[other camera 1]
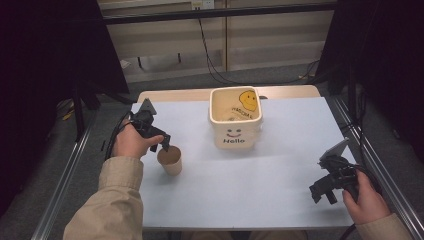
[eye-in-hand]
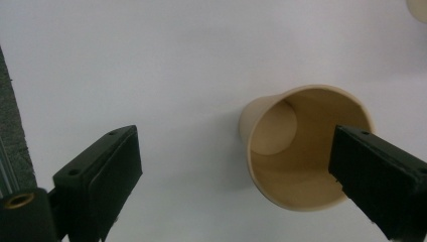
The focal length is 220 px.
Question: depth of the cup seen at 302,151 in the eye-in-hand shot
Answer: roughly 17.9 centimeters

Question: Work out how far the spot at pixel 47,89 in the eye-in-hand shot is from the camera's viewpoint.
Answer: roughly 17.8 centimeters

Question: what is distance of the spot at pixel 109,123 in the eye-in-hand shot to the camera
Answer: roughly 18.7 centimeters

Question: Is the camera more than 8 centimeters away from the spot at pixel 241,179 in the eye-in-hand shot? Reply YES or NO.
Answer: YES

